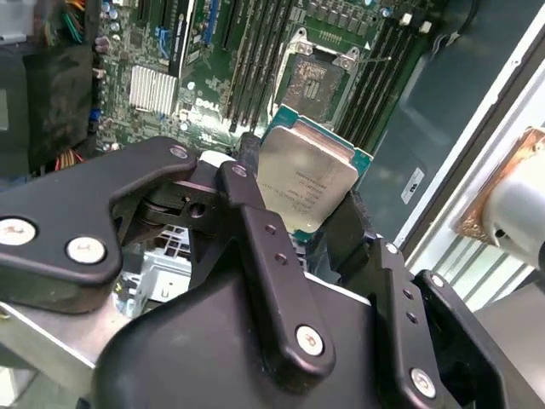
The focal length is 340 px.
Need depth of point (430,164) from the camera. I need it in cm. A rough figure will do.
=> 27 centimetres
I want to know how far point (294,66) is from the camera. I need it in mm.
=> 338 millimetres
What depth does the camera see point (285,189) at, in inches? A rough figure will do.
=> 6 inches
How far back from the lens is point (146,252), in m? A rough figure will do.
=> 0.37 metres
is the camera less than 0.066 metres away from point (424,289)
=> no
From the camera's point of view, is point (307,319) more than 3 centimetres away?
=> yes
